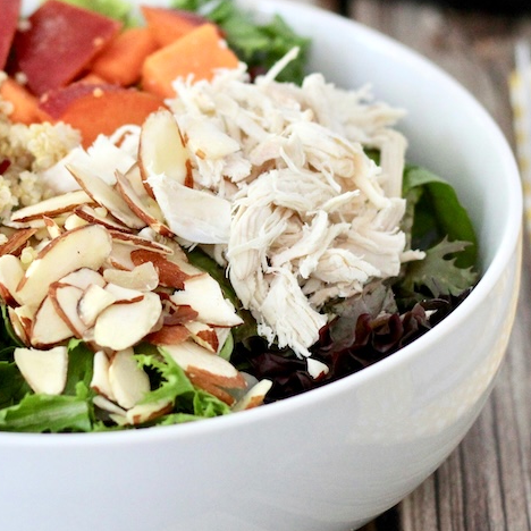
Determine the length of the sliced almond @ 64,261. Round it.
1 inch
